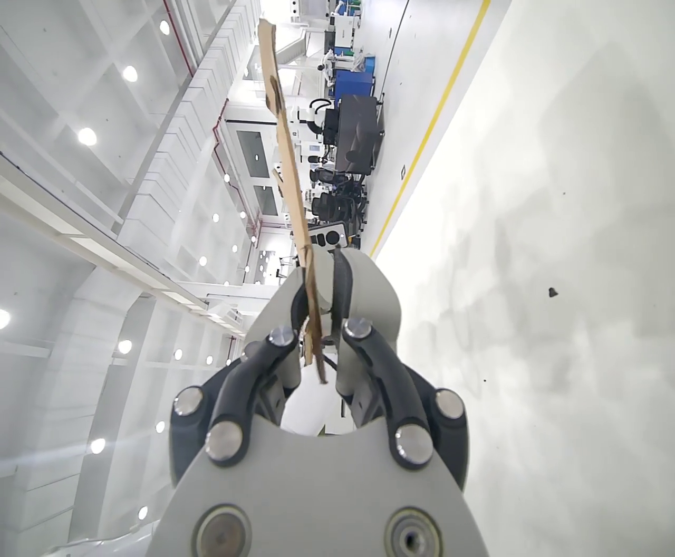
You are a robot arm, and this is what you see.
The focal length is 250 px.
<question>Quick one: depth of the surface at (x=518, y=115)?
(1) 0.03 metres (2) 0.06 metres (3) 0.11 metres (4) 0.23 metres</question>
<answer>4</answer>
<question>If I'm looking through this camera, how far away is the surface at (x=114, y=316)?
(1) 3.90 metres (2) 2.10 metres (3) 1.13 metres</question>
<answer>1</answer>
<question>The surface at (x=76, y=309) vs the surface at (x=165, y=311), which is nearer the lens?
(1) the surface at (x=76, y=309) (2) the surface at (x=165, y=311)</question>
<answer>1</answer>
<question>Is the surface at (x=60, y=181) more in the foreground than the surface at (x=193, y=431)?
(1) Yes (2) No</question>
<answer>2</answer>
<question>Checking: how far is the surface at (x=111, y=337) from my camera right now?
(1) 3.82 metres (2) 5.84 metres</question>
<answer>1</answer>
